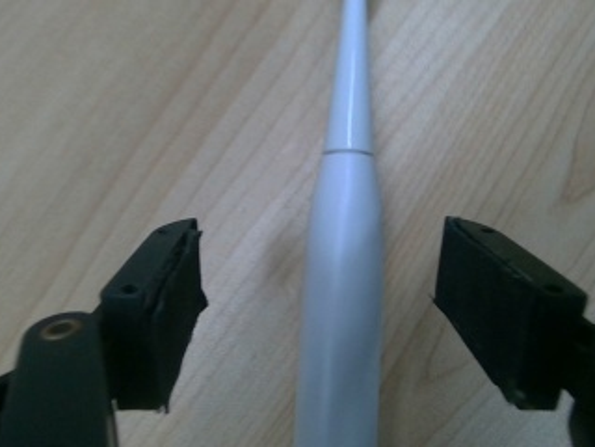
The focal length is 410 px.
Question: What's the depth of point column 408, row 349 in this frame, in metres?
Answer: The camera is 0.133 m from point column 408, row 349.

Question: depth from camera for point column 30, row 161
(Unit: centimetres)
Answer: 15.9 cm, roughly.

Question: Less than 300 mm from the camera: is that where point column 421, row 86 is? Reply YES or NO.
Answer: YES

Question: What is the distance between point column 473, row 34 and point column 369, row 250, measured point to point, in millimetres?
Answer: Just about 80 mm.

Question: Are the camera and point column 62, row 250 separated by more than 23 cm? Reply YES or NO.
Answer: NO

